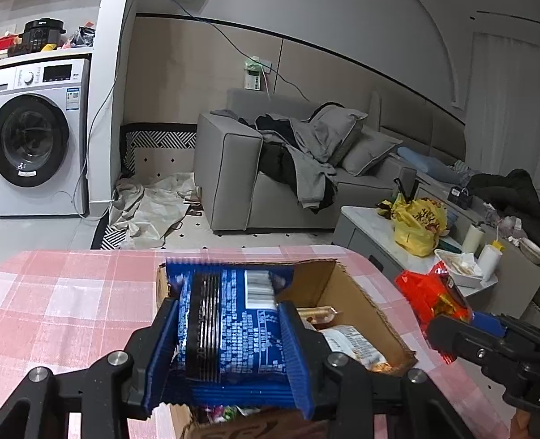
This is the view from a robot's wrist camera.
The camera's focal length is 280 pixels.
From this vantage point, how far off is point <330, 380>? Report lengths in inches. About 2.8 in.
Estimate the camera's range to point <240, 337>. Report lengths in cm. About 10.3 cm.
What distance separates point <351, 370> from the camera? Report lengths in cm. About 7.1 cm.
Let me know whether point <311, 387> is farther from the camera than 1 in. Yep.
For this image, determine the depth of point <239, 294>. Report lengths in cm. About 11.9 cm.
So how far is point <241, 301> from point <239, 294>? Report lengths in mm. About 4 mm.
